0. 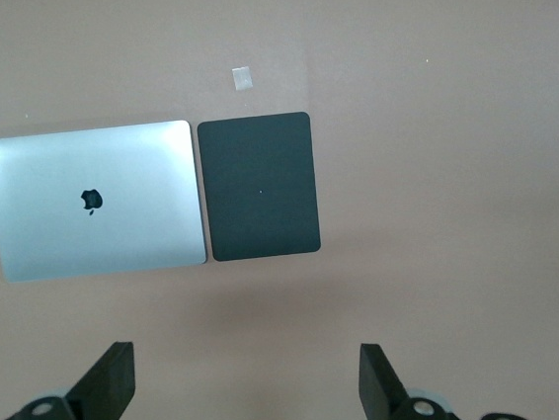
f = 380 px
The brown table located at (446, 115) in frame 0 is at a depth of 56.0 cm.
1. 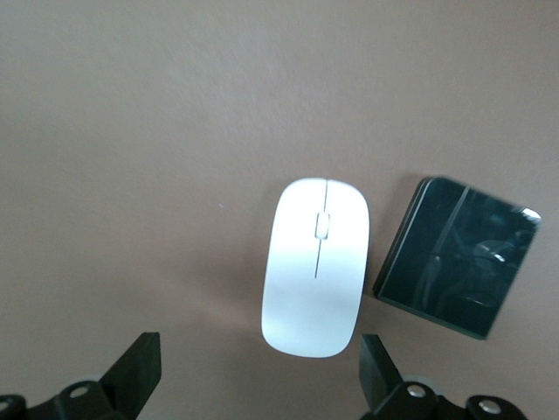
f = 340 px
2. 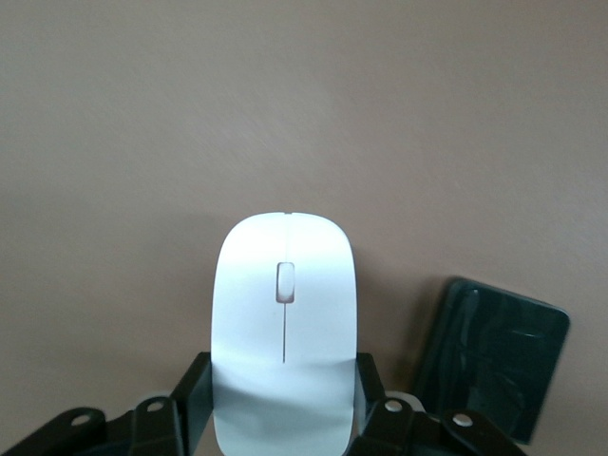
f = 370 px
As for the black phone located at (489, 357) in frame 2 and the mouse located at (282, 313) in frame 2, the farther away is the black phone.
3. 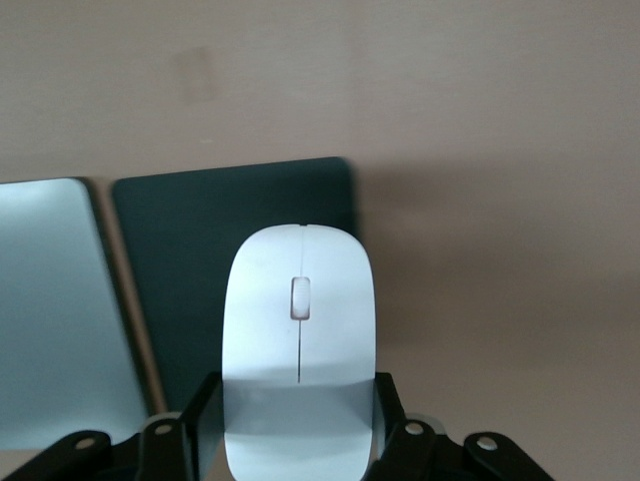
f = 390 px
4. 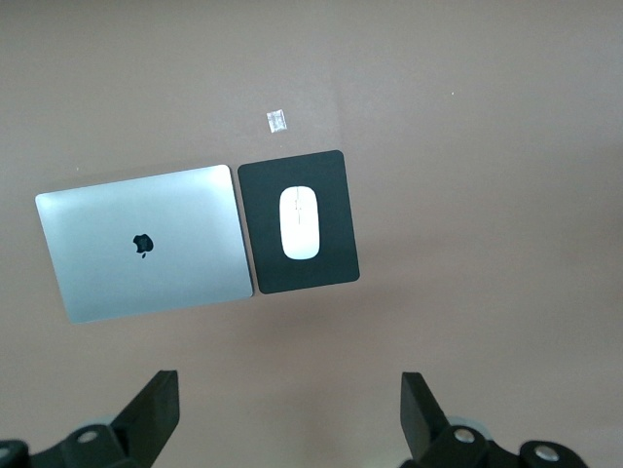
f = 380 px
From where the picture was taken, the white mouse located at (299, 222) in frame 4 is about 57.5 cm away.
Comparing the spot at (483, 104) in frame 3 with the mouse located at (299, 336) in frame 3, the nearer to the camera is the mouse located at (299, 336) in frame 3.
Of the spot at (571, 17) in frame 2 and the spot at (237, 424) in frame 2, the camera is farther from the spot at (571, 17) in frame 2.
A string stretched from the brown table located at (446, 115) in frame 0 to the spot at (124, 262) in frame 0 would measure 52.3 cm.
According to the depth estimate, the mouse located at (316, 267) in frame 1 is 19.9 cm from the camera.
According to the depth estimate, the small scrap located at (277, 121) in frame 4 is 56.5 cm from the camera.
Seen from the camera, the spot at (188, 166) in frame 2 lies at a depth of 22.3 cm.
